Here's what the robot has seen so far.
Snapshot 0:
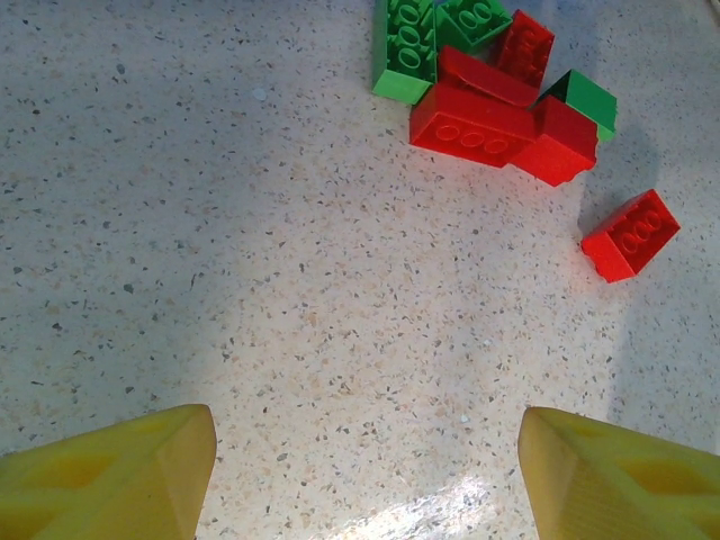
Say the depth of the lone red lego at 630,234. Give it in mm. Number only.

265

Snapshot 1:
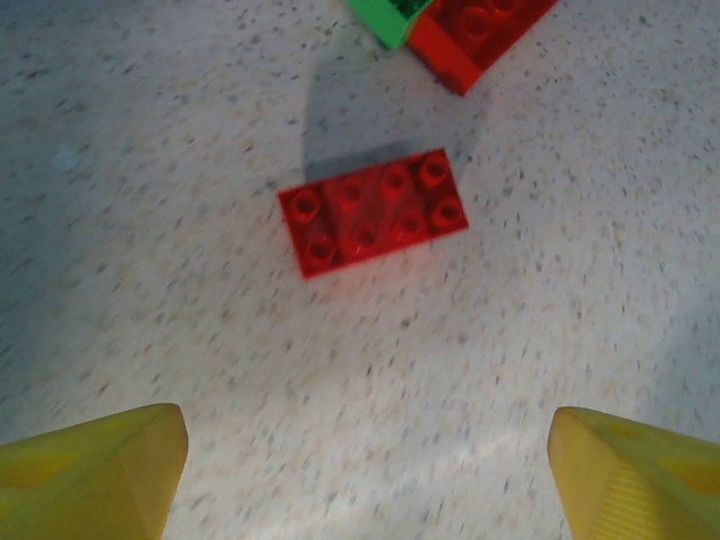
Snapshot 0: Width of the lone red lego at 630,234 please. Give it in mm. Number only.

35

